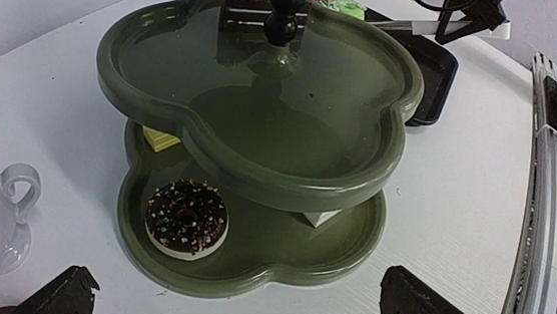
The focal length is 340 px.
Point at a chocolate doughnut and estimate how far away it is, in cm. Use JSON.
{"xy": [186, 215], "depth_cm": 26.3}
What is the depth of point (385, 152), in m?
0.180
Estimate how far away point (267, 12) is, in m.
0.256
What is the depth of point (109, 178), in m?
0.316
